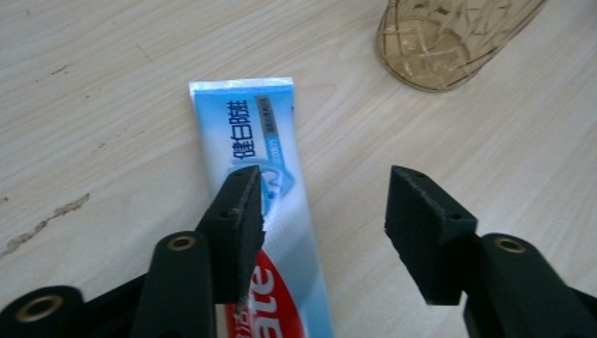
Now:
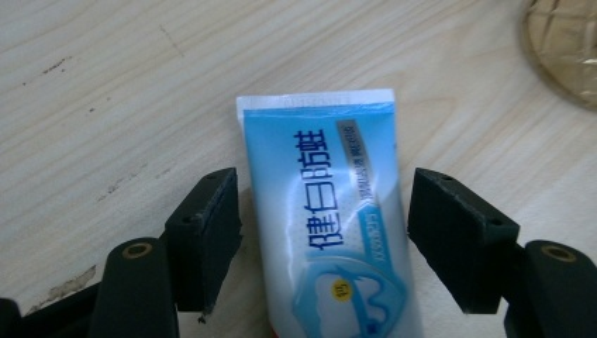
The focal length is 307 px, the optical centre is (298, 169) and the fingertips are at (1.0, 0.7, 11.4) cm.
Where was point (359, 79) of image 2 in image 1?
[272, 74]
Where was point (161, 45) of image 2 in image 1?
[137, 56]
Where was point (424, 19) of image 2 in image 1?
[315, 39]
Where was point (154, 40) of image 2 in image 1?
[132, 53]
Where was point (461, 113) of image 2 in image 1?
[339, 93]
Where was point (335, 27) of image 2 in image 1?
[257, 44]
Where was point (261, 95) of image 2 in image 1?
[206, 81]
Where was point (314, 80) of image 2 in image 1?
[242, 76]
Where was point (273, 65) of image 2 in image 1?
[215, 67]
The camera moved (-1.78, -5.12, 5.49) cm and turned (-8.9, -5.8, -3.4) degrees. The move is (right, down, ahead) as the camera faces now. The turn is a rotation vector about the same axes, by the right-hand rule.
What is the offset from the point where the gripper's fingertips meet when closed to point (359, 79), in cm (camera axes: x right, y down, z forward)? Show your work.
Match in image 1: (272, 74)
Lens distortion: small
Corrected for the turn = (272, 74) rotated by (8.9, 5.8, 3.4) degrees = (310, 18)
Shift in y = 18 - 79 = -61 px
Pixels from centre = 18 - 169 = -151 px
Depth = (focal length * move down - pixels from centre * move ahead) / shift = (307 * (-5.12) - (-151) * 5.49) / (-61) = (-1571.84 - (-828.99)) / (-61) = -742.85 / (-61) = 12.2 cm
Right of the camera = (x - centre x) * depth / focal length = (359 - 298) * 12.2 / 307 = 2.4 cm
Down from the camera = (y - centre y) * depth / focal length = (79 - 169) * 12.2 / 307 = -3.6 cm
From the fingertips = (right, down, depth) - fingertips = (2.4, -3.6, 12.2) - (1.0, 0.7, 11.4) = (1.4, -4.3, 0.8) cm
Would closing now pinch that exact spot? no
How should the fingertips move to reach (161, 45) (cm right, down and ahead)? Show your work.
Match in image 1: (137, 56)
Lens distortion: small
Corrected for the turn = (137, 56) rotated by (8.9, 5.8, 3.4) degrees = (173, -4)
Shift in y = -4 - 45 = -49 px
Pixels from centre = -4 - 169 = -173 px
Depth = (focal length * move down - pixels from centre * move ahead) / shift = (307 * (-5.12) - (-173) * 5.49) / (-49) = (-1571.84 - (-949.77)) / (-49) = -622.07 / (-49) = 12.7 cm
Right of the camera = (x - centre x) * depth / focal length = (161 - 298) * 12.7 / 307 = -5.7 cm
Down from the camera = (y - centre y) * depth / focal length = (45 - 169) * 12.7 / 307 = -5.1 cm
From the fingertips = (right, down, depth) - fingertips = (-5.7, -5.1, 12.7) - (1.0, 0.7, 11.4) = (-6.7, -5.8, 1.3) cm
Would closing now pinch that exact spot? no
